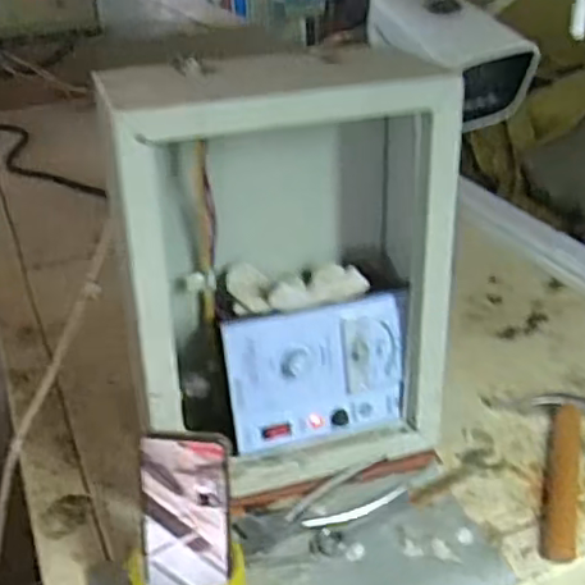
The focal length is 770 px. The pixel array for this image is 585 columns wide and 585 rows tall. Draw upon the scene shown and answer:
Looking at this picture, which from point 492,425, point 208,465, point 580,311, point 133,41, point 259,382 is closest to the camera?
point 208,465

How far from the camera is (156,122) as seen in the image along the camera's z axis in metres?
0.589

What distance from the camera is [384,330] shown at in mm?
787

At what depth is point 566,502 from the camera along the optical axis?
0.754 metres

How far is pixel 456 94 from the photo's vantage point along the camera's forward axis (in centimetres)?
65.2

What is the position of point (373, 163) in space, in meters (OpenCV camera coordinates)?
(0.089, -0.143, 0.840)

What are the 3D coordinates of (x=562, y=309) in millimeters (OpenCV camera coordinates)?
(376, 22, 1075)

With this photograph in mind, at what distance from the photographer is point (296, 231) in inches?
33.68

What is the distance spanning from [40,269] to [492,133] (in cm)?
185.8

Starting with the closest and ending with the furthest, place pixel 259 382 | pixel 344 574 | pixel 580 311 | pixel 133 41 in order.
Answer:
1. pixel 344 574
2. pixel 259 382
3. pixel 580 311
4. pixel 133 41

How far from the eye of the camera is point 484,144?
2725 millimetres

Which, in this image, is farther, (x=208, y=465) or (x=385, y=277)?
(x=385, y=277)

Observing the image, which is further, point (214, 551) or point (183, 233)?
point (183, 233)

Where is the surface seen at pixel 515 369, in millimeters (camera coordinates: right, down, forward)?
(280, 96, 977)

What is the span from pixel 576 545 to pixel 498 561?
0.077 m

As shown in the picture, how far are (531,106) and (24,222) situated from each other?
175.1 centimetres

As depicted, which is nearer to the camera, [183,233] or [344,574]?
[344,574]

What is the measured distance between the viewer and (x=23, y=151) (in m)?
1.772

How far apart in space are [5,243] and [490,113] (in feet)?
3.031

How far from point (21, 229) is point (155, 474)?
35.12 inches

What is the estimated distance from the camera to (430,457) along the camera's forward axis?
81.3 cm

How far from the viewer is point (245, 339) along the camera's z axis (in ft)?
2.466

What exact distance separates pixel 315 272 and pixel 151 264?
0.761ft
